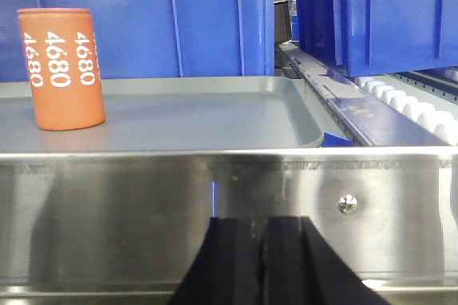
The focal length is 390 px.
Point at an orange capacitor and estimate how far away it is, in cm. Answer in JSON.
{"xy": [62, 68], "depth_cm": 26.9}
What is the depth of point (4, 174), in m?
0.17
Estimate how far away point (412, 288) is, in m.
0.19
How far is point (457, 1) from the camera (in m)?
0.55
